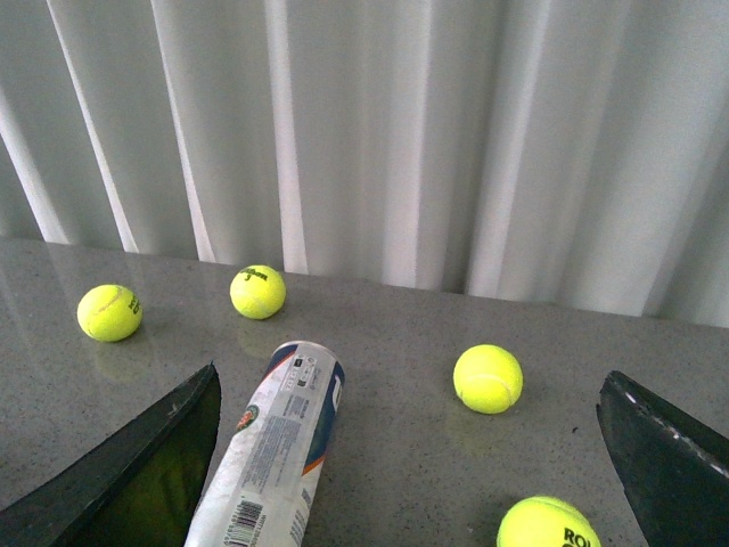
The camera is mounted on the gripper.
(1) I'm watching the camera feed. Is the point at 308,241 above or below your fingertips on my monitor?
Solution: above
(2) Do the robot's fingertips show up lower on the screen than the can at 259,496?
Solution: no
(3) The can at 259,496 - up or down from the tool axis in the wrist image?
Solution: down
